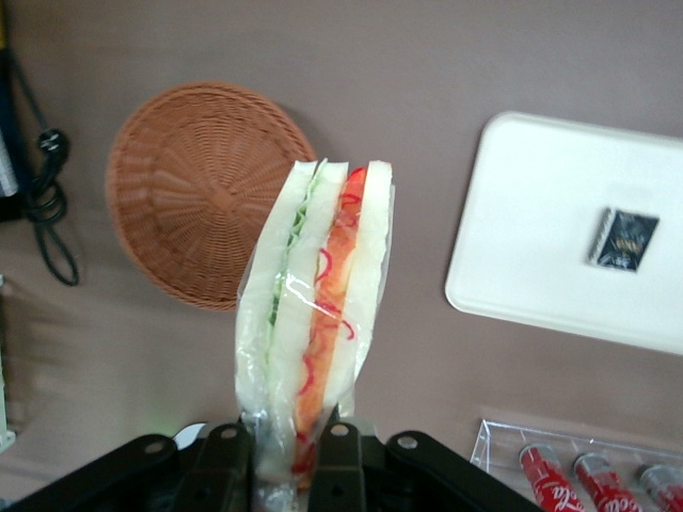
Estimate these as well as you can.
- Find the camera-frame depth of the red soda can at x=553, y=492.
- The camera sees the red soda can at x=553, y=492 at a depth of 0.549 meters.
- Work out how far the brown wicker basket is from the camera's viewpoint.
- The brown wicker basket sits 0.570 meters from the camera.
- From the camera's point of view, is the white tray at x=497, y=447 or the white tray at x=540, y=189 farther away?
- Ranking the white tray at x=540, y=189 and the white tray at x=497, y=447 by depth, the farther comes out as the white tray at x=497, y=447.
